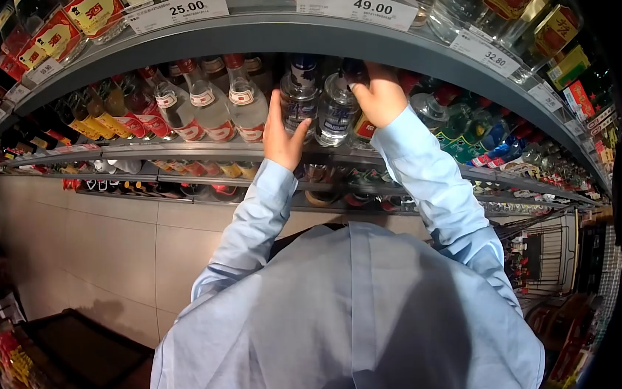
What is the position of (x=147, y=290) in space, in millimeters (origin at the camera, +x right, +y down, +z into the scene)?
(-1086, 664, 1139)

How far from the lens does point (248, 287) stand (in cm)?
20.7

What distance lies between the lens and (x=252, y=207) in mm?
347

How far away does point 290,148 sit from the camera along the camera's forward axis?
35.4 cm

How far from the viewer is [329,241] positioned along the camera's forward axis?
0.255 m

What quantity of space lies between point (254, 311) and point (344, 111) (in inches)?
12.46

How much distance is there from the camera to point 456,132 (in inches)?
15.06

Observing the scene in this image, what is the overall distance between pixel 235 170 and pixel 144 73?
1.651 feet

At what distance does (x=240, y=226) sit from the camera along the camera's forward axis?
346 mm

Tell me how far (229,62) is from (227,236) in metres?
0.270

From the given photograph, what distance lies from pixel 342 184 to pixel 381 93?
23.55 inches

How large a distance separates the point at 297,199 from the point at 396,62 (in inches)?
41.14

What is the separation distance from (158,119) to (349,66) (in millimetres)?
382

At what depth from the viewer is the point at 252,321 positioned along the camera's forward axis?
0.579 ft

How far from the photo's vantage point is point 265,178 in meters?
0.351

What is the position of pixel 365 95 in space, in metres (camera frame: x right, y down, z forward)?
(0.072, -0.124, 0.263)

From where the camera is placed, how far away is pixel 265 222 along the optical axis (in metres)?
0.354

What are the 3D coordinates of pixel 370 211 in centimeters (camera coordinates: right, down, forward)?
(31.9, 9.1, 117.5)
